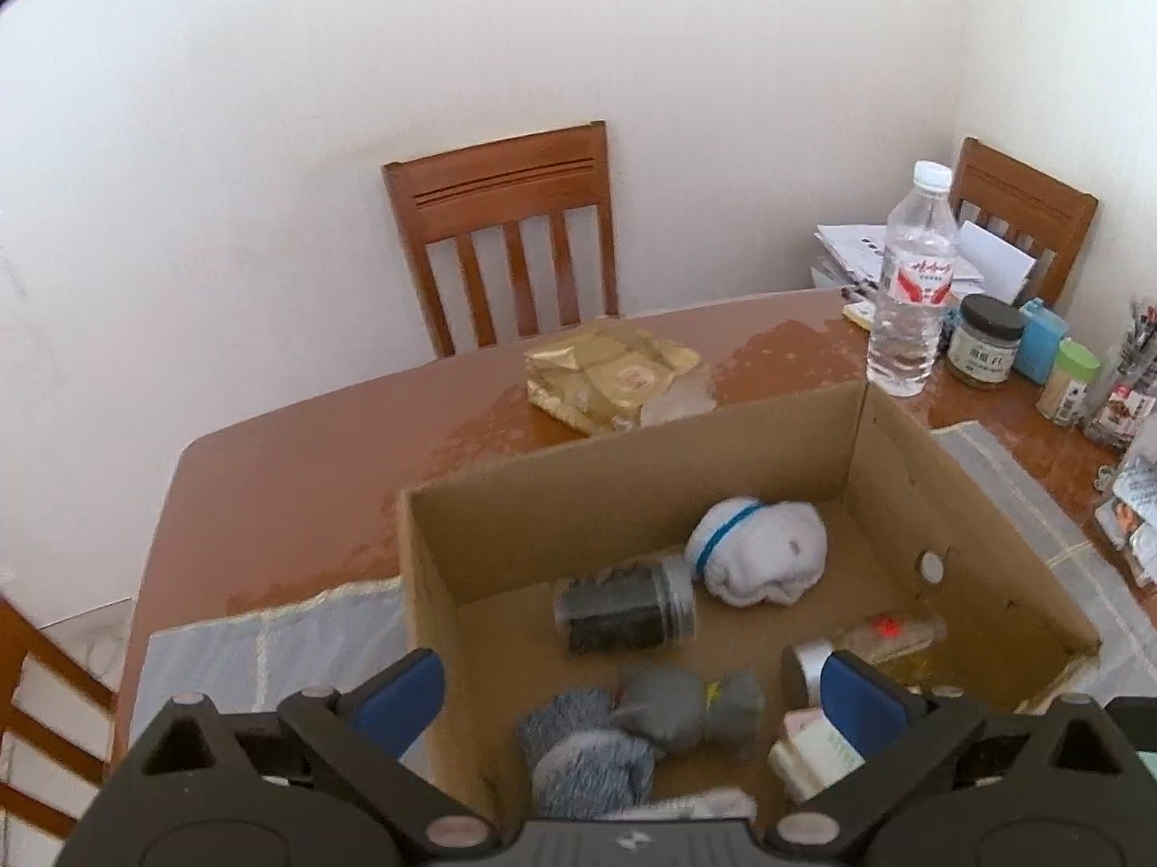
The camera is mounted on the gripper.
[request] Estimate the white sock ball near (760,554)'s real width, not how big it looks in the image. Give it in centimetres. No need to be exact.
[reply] Close to 9 cm.
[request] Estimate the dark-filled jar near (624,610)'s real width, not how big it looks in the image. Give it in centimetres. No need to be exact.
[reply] Close to 5 cm.
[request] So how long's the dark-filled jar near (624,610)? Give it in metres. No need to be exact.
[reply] Around 0.08 m, longest side.
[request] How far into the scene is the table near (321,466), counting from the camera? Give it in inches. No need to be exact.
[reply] Somewhere near 19 in.
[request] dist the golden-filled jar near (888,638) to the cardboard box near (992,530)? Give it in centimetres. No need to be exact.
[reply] I'd say 8 cm.
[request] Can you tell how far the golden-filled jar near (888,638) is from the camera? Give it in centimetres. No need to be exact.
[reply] Roughly 29 cm.
